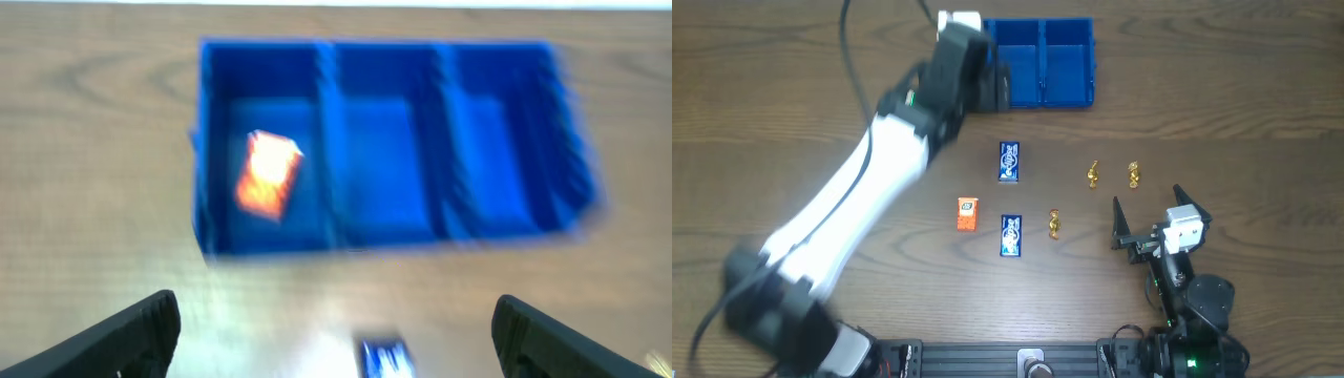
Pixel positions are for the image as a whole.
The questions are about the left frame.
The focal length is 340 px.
Taking depth into account, pixel (321, 221) and the tray at (378, 47) are 15.6 centimetres apart.
The camera is separated from pixel (451, 59) by 28.7 centimetres.
The actual distance between pixel (361, 129) and pixel (477, 327) is close to 21.3 centimetres.
The z-distance from the camera to the tray at (378, 47) is 28.5 centimetres.
As for pixel (377, 95) and pixel (428, 304), the farther away is pixel (377, 95).
From the lens, pixel (361, 129) is about 34.5 centimetres away.
